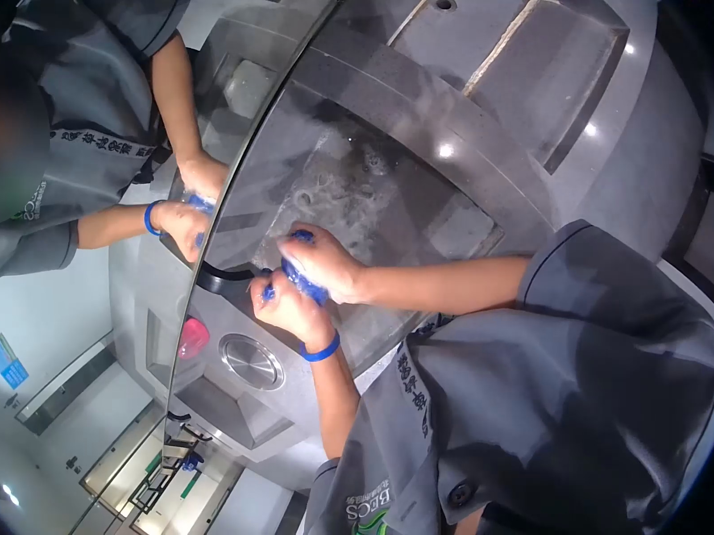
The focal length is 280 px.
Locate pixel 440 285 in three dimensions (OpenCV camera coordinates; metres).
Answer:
(0.094, 0.020, 0.299)

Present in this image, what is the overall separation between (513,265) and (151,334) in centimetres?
106.4

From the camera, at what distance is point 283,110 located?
1.361ft

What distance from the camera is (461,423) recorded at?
0.578 ft

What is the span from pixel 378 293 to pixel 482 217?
0.983 feet

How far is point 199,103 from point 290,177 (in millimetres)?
279

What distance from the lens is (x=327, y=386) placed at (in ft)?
1.104

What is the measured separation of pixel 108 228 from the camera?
0.989 feet

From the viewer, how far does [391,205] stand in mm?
605

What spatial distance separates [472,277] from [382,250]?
13.52 inches

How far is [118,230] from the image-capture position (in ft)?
1.009

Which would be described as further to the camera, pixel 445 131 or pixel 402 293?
pixel 445 131

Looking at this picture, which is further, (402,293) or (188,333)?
(188,333)

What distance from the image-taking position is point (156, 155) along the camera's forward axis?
45.2 centimetres

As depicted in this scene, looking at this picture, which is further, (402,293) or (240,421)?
(240,421)

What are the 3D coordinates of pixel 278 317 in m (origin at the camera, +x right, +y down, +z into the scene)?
(-0.096, 0.061, 0.324)

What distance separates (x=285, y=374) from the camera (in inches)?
25.85

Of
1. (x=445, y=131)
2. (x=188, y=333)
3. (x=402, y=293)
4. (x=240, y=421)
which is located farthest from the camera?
(x=240, y=421)

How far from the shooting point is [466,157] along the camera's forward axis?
1.251 ft

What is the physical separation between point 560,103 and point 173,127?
0.674m

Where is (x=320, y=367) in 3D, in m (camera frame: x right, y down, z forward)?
(-0.046, 0.130, 0.337)

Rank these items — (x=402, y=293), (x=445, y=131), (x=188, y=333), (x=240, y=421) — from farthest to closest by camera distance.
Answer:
(x=240, y=421) > (x=188, y=333) > (x=445, y=131) > (x=402, y=293)

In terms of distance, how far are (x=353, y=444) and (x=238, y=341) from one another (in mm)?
494
